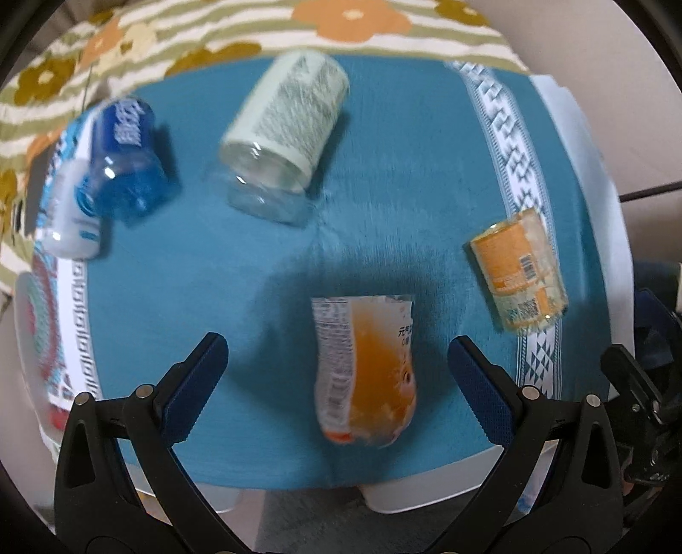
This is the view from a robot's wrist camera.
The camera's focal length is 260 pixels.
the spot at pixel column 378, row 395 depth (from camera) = 11.8 centimetres.
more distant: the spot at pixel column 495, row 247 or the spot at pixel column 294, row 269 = The spot at pixel column 294, row 269.
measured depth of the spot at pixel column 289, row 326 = 17.4 centimetres.
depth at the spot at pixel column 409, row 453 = 16.7 centimetres.
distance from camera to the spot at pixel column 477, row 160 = 20.3 centimetres.
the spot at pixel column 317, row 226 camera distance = 18.3 centimetres.
